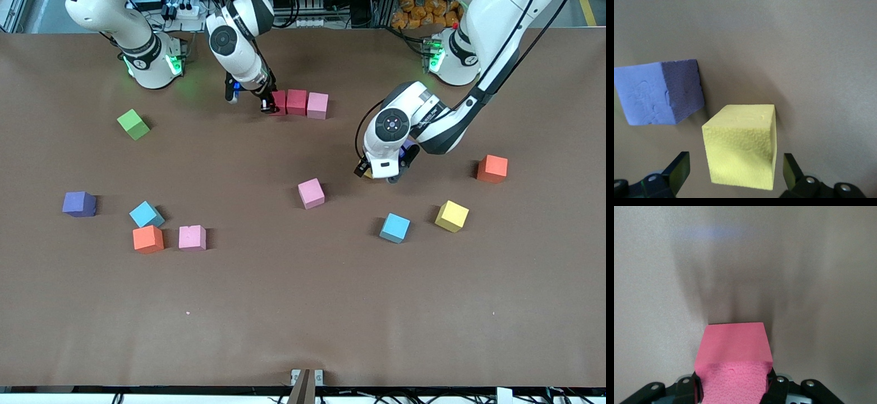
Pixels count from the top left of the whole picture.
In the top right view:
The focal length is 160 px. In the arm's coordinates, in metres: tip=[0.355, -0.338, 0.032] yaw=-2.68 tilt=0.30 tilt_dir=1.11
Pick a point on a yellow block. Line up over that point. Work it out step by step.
Yellow block: pixel (741, 147)
Spot straight below the gripper: (736, 161)
Error right in the image ≈ 0.013 m
Error up in the image ≈ 0.033 m
Image right, in the arm's axes = (cos(yaw), sin(yaw)) = (cos(-2.68), sin(-2.68)) = (-0.895, -0.445)
Image up, in the arm's axes = (-sin(yaw), cos(yaw)) = (0.445, -0.895)
Move = error right · image right + error up · image up = 0.013 · (-0.895, -0.445) + 0.033 · (0.445, -0.895) = (0.003, -0.035) m
Target = tip + move = (0.355, -0.338) + (0.003, -0.035) = (0.358, -0.373) m
Length of the move = √(0.003² + (-0.035)²) = 0.035 m
Lined up to begin with (within 0.02 m)? 0.035 ≥ 0.02, so no
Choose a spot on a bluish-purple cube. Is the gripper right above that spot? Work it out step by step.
Bluish-purple cube: pixel (659, 91)
Spot straight below the gripper: (736, 161)
Error right in the image ≈ -0.063 m
Error up in the image ≈ 0.076 m
Image right, in the arm's axes = (cos(yaw), sin(yaw)) = (cos(-2.68), sin(-2.68)) = (-0.895, -0.445)
Image up, in the arm's axes = (-sin(yaw), cos(yaw)) = (0.445, -0.895)
Move = error right · image right + error up · image up = -0.063 · (-0.895, -0.445) + 0.076 · (0.445, -0.895) = (0.090, -0.040) m
Target = tip + move = (0.355, -0.338) + (0.090, -0.040) = (0.445, -0.378) m
Length of the move = √(0.090² + (-0.040)²) = 0.098 m
Lined up (within 0.02 m)? 0.098 ≥ 0.02, so no
